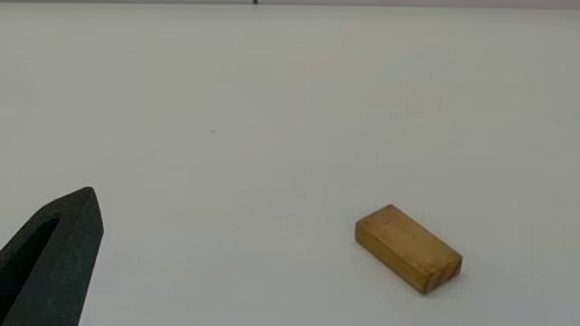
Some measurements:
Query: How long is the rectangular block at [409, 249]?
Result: 6.2 cm
